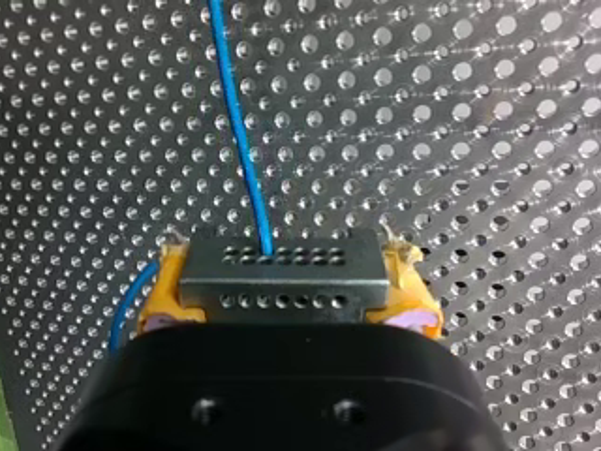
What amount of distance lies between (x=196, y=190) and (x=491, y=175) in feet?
0.644

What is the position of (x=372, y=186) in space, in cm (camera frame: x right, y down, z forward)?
(4.5, -2.4, 35.3)

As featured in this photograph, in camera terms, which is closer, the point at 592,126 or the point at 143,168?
the point at 592,126

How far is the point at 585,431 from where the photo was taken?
357mm

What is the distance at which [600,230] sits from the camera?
0.317m

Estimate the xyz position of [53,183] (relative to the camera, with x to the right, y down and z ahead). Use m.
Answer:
(-0.194, -0.033, 0.442)

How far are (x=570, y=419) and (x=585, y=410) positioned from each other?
1.1 cm

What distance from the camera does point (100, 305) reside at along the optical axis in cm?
46.6

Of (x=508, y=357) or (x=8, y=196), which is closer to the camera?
(x=508, y=357)

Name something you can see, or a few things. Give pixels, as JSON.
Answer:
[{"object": "connector", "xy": [280, 277]}]

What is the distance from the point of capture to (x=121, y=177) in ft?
1.372

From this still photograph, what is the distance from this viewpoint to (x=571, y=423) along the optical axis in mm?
358

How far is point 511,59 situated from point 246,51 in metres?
0.155

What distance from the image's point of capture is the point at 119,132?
0.406 metres

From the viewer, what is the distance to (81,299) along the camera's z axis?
0.471 meters

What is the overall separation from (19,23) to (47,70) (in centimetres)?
3.7

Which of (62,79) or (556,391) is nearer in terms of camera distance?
(556,391)

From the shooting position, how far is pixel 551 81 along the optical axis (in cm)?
30.2
